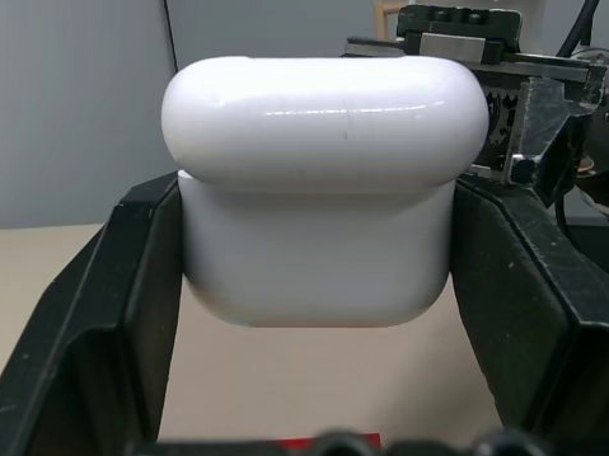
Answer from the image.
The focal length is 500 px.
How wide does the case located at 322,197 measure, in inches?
1.8in.
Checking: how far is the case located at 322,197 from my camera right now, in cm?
8.4cm.
